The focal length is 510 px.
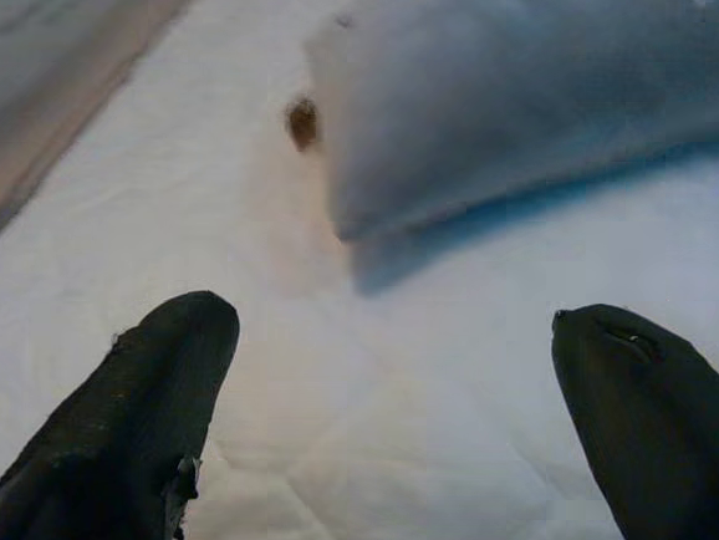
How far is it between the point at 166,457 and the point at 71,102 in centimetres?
71.7

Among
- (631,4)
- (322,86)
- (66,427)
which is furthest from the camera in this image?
(322,86)

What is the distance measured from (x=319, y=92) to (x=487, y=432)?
241 mm

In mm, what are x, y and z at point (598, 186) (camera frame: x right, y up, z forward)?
(170, 60, 365)

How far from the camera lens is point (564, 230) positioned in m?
0.348

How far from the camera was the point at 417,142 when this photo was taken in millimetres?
291

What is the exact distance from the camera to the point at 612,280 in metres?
0.316

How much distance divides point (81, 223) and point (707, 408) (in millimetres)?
532

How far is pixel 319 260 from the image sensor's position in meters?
0.382

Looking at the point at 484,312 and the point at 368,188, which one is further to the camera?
the point at 484,312

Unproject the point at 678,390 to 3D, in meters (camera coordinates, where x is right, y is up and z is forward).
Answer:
(0.043, -0.016, 0.068)

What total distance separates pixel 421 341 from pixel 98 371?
0.263 m

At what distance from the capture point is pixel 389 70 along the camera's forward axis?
296mm

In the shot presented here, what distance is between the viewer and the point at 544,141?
30.6 cm

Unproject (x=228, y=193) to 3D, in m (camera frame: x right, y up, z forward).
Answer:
(-0.120, 0.069, 0.464)

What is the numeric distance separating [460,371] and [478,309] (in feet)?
0.144

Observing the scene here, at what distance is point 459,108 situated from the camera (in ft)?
0.938

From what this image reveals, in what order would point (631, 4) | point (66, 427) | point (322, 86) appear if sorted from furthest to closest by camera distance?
point (322, 86), point (631, 4), point (66, 427)

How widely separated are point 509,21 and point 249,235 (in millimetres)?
246

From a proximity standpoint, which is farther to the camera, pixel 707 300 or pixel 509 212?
pixel 509 212

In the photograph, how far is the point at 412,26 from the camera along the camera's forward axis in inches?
11.76

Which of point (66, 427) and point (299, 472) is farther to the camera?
point (299, 472)

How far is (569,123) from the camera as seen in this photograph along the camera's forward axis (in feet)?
0.988
